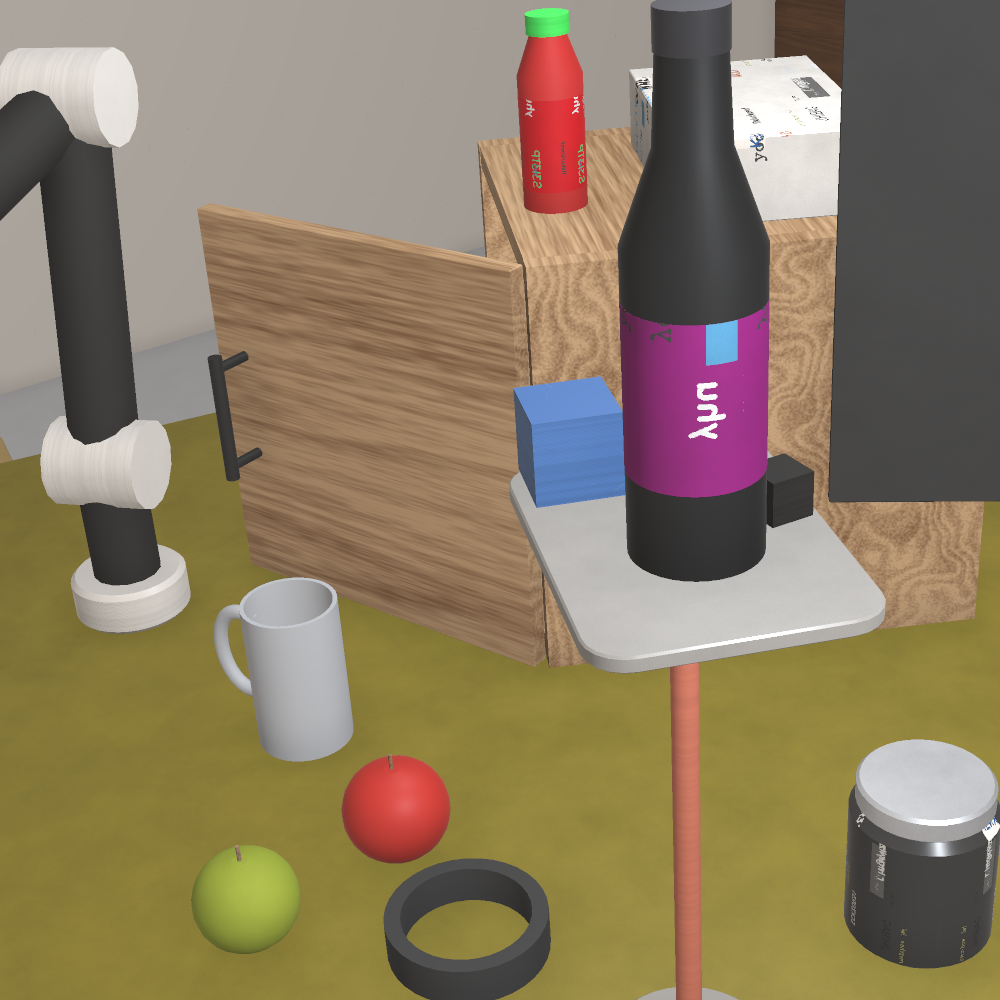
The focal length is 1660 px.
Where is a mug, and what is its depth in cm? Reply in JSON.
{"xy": [292, 667], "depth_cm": 109.5}
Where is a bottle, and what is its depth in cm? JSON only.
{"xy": [694, 318], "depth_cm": 64.0}
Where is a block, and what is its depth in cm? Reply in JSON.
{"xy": [569, 441], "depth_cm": 75.0}
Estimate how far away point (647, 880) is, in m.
1.00
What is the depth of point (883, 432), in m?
1.12
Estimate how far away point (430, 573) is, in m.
1.24
